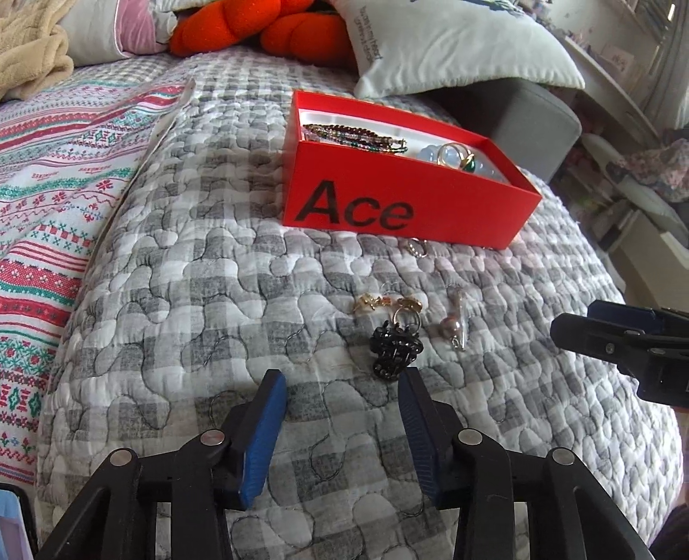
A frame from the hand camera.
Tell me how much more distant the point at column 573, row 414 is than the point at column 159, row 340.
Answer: Around 3.0 cm.
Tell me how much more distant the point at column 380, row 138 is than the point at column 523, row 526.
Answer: Around 10.7 cm.
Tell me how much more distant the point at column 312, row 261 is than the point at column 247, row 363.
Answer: Around 4.8 cm.
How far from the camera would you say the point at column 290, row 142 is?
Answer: Around 18.9 cm.
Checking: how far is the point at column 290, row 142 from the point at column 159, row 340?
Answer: Around 14.3 cm.
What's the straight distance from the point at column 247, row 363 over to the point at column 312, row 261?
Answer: Around 7.0 cm.
